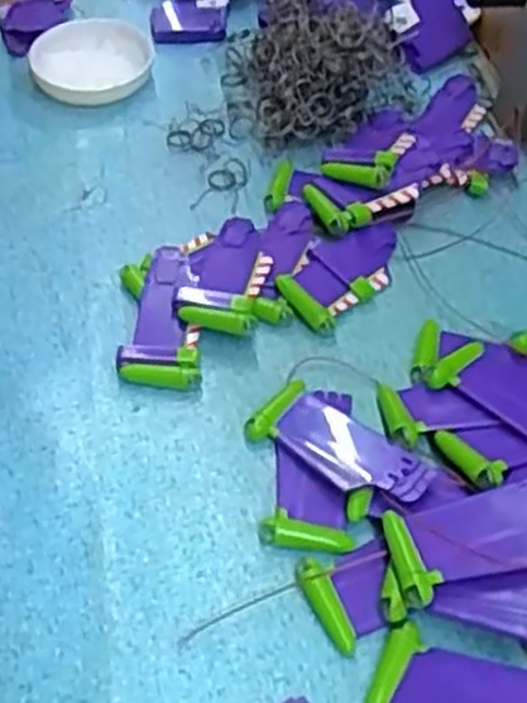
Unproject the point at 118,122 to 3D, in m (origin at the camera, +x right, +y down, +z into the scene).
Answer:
(-0.106, -0.167, 0.616)

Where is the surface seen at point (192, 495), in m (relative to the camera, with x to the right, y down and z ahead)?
(-0.036, 0.071, 0.441)

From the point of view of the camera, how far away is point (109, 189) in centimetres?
57.4

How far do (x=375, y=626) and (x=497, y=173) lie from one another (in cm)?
31.0

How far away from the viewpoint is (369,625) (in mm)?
405

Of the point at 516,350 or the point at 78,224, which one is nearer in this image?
the point at 516,350

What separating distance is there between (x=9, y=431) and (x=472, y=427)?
0.774 feet

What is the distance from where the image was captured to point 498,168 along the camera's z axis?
22.75 inches

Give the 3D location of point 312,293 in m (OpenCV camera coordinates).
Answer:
(0.027, -0.034, 0.510)

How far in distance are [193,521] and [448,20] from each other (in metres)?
0.451

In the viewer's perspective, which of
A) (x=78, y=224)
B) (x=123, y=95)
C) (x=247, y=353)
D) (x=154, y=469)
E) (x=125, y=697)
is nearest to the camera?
(x=125, y=697)

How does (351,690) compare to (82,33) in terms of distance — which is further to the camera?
(82,33)

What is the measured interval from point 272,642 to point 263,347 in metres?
0.162

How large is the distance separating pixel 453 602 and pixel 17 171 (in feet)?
1.263

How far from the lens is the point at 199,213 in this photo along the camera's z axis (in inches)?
21.96

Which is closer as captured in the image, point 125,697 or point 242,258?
point 125,697

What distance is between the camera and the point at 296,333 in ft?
1.646

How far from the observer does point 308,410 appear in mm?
467

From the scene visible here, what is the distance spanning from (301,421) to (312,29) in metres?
0.284

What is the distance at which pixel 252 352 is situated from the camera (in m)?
0.496

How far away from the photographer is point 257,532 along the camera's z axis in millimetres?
430

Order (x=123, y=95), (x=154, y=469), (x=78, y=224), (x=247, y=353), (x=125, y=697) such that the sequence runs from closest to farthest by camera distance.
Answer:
(x=125, y=697) < (x=154, y=469) < (x=247, y=353) < (x=78, y=224) < (x=123, y=95)

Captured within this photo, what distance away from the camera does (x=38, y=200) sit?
562 millimetres
